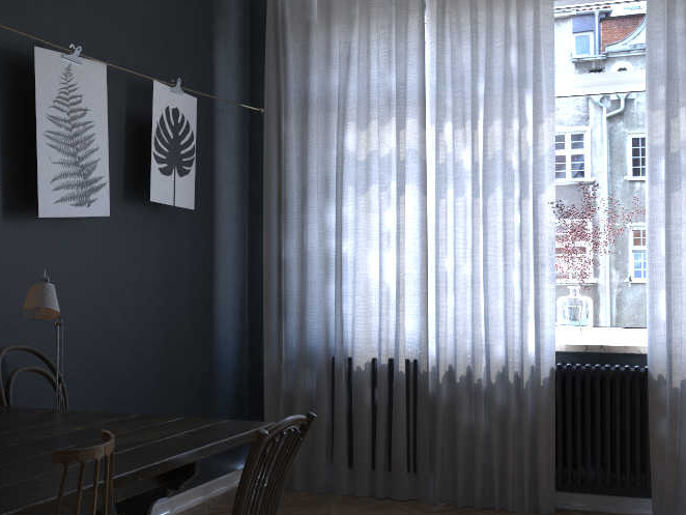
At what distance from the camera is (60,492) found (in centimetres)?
163

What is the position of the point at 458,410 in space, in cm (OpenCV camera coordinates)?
(59, 78, 470)

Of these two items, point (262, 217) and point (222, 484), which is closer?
point (222, 484)

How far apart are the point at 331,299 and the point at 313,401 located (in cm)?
57

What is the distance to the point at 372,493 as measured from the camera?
493cm

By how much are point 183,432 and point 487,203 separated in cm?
250

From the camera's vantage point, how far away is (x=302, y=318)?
5.06m

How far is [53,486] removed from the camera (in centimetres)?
192

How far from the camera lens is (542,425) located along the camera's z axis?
179 inches

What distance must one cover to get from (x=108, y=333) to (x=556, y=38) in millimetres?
2830

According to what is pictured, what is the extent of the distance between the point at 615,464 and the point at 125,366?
246 cm

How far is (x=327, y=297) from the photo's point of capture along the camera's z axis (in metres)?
5.03

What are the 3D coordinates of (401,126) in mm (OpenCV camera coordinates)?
(309, -691, 4863)

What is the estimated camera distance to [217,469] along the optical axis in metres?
5.03

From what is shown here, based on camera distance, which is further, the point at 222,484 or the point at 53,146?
the point at 222,484

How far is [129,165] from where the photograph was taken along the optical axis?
14.0 ft

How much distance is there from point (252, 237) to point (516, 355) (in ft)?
5.59

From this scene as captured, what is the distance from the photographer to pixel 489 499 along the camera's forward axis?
15.4ft

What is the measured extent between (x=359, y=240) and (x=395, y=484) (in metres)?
1.30

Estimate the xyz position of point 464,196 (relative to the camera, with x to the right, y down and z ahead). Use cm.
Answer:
(63, -31, 474)

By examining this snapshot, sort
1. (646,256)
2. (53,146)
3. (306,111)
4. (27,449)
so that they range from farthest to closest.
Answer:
1. (306,111)
2. (646,256)
3. (53,146)
4. (27,449)

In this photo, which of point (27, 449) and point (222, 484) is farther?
point (222, 484)

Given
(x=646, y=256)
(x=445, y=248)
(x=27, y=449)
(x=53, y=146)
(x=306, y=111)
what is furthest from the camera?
(x=306, y=111)
